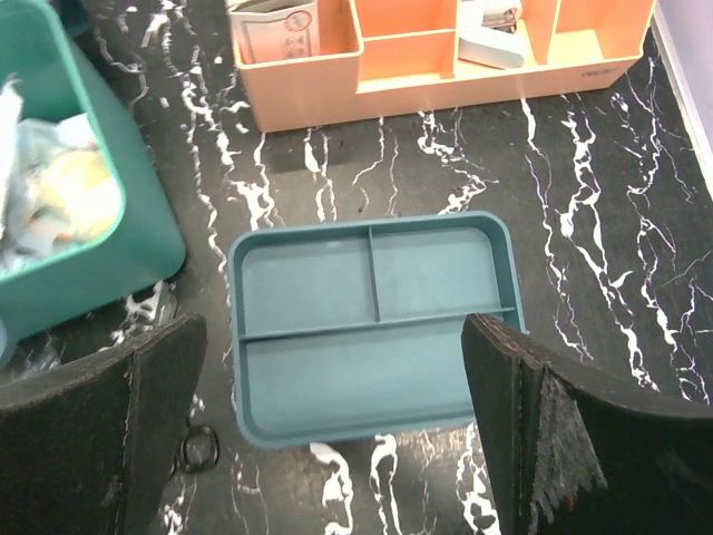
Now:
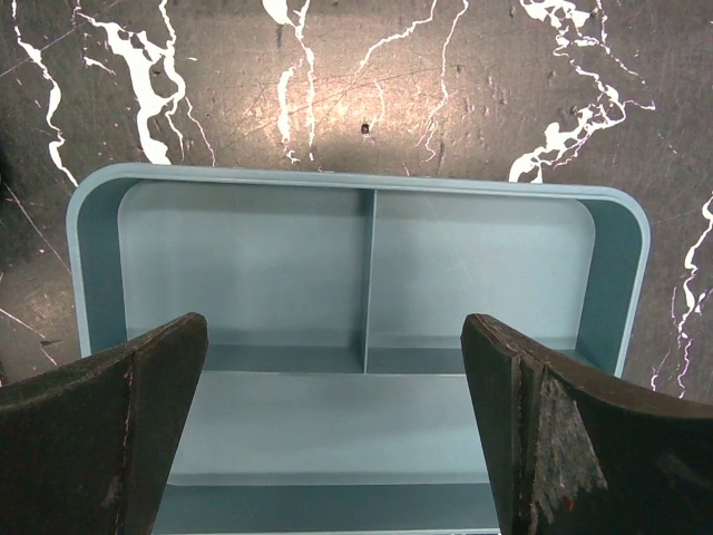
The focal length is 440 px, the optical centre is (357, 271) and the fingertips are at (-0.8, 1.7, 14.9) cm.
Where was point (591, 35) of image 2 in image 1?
[457, 156]
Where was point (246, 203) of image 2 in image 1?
[306, 252]
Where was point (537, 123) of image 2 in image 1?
[443, 195]
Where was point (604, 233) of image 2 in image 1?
[494, 243]
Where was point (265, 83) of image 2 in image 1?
[310, 196]
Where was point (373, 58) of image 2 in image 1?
[359, 179]
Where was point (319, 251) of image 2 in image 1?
[346, 271]
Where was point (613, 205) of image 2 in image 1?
[488, 220]
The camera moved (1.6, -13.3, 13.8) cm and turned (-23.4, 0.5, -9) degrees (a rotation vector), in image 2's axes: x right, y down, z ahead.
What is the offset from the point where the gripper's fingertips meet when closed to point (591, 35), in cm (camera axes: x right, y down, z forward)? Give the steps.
Same point in image 1: (457, 156)
Lens distortion: small
With the camera's turn undone = (457, 156) rotated by (23.4, -0.5, 9) degrees = (511, -49)
Shift in y = -49 - 35 = -84 px
Pixels from centre = -49 - 271 = -320 px
Depth = (focal length * move down - pixels from centre * move ahead) / shift = (440 * (-13.3) - (-320) * 13.8) / (-84) = (-5852 - (-4416)) / (-84) = -1436 / (-84) = 17.1 cm
Right of the camera ~ 9.3 cm
Down from the camera ~ -9.4 cm
Offset = (right, down, depth) - fingertips = (9.3, -9.4, 17.1) - (-0.8, 1.7, 14.9) = (10.1, -11.1, 2.2) cm
Between the fingers? no
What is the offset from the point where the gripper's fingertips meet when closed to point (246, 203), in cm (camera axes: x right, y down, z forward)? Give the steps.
Same point in image 1: (306, 252)
Lens distortion: small
With the camera's turn undone = (306, 252) rotated by (23.4, -0.5, 9) degrees = (315, 49)
Shift in y = 49 - 203 = -154 px
Pixels from centre = 49 - 271 = -222 px
Depth = (focal length * move down - pixels from centre * move ahead) / shift = (440 * (-13.3) - (-222) * 13.8) / (-154) = (-5852 - (-3063.6)) / (-154) = -2788.4 / (-154) = 18.1 cm
Right of the camera = (x - centre x) * depth / focal length = (246 - 357) * 18.1 / 440 = -4.6 cm
Down from the camera = (y - centre y) * depth / focal length = (203 - 271) * 18.1 / 440 = -2.8 cm
Offset = (right, down, depth) - fingertips = (-4.6, -2.8, 18.1) - (-0.8, 1.7, 14.9) = (-3.8, -4.5, 3.2) cm
Between the fingers? no
